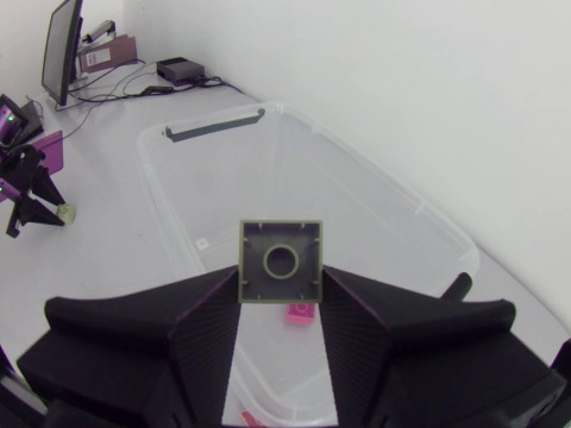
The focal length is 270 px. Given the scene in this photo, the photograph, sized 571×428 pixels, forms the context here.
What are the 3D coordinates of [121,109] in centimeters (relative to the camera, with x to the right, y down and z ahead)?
(-49.7, -30.9, 66.7)

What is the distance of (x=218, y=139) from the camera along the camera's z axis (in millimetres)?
297

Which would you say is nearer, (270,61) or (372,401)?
(372,401)

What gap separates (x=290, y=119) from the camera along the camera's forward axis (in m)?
0.31

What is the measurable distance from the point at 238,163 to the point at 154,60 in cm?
153.7

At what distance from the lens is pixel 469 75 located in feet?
1.03

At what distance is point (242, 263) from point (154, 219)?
34.6cm

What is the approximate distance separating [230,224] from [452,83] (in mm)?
424

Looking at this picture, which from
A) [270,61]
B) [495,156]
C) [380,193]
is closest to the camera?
[380,193]

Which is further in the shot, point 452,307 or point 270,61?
point 270,61

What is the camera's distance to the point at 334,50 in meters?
0.49

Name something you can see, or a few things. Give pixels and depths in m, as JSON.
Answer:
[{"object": "pale green square brick", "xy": [281, 260], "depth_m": 0.102}, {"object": "pink brick", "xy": [297, 312], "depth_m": 0.296}]

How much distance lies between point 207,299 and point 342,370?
0.145 ft

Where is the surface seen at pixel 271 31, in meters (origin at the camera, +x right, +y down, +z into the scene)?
(-0.035, -0.473, 0.588)

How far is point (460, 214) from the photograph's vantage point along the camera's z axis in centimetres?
43.9

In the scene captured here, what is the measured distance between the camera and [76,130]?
573mm

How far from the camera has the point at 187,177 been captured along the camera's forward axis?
296 mm

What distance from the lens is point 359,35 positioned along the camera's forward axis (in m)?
0.43
